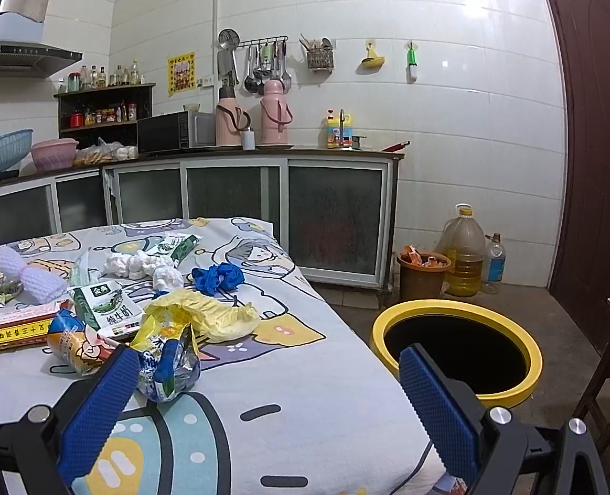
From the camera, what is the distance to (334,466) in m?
0.183

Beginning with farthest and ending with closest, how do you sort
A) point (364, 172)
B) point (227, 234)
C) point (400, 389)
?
point (364, 172), point (227, 234), point (400, 389)

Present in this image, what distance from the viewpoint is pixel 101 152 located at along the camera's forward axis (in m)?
1.867

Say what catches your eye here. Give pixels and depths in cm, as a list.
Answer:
- snack wrapper (166,365): 21.7 cm

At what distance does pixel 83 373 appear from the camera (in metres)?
0.232

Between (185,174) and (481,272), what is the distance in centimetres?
175.0

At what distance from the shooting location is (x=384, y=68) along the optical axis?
1.702 meters

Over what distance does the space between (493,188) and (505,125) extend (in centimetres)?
40.8

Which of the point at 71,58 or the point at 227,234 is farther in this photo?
the point at 71,58

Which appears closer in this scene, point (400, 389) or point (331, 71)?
point (400, 389)

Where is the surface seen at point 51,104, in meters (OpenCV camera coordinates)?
(-1.901, -1.134, 1.720)

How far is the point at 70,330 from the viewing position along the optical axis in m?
0.225

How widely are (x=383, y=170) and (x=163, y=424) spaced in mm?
1320

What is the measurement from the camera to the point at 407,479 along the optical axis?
177mm

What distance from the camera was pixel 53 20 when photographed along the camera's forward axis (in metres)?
1.455

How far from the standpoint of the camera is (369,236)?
1.465 m

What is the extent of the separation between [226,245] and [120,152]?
5.912 feet

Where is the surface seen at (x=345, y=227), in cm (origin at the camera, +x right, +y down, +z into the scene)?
(18.8, -9.5, 148.7)
